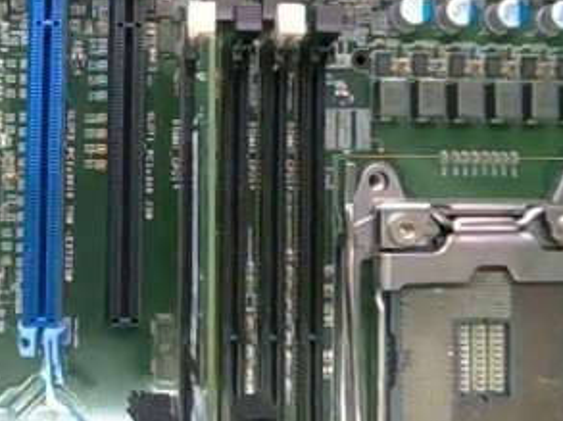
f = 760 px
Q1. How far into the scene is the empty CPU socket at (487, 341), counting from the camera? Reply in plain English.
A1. Relative to the camera, the empty CPU socket at (487, 341) sits at a depth of 8.5 in.

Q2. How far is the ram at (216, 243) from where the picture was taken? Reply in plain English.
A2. The distance from the camera to the ram at (216, 243) comes out to 7.9 in.

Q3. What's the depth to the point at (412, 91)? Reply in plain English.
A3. The point at (412, 91) appears at a camera distance of 8.2 in.

